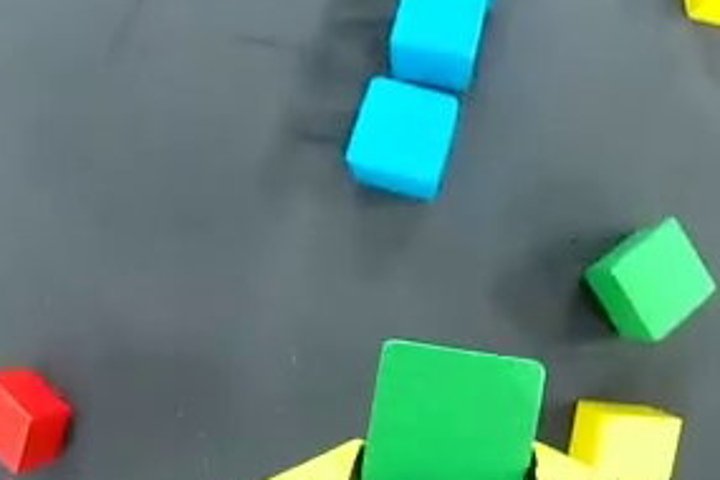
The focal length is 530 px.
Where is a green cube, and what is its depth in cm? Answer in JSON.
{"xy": [456, 425], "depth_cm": 10.0}
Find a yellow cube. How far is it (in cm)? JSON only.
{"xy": [625, 443], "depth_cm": 15.9}
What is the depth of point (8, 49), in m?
0.197
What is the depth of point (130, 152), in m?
0.193
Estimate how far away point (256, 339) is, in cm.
18.7
